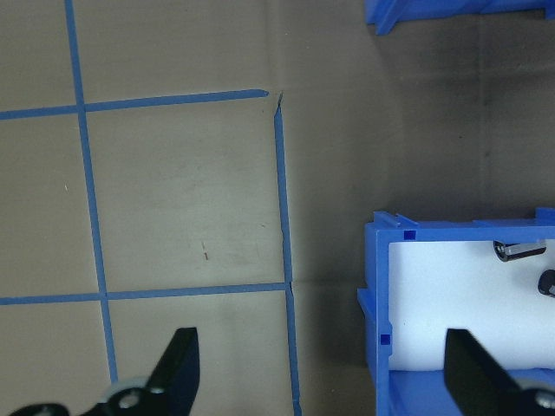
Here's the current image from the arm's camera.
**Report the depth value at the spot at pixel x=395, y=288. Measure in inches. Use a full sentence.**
Looking through the camera, the spot at pixel x=395, y=288 is about 19.1 in away.

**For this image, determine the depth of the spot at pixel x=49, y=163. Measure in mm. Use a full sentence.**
The distance from the camera to the spot at pixel x=49, y=163 is 499 mm.

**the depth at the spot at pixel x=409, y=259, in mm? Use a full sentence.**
The range from the camera to the spot at pixel x=409, y=259 is 479 mm.

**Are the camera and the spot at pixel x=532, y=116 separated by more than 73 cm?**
no

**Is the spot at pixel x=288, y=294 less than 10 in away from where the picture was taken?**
no

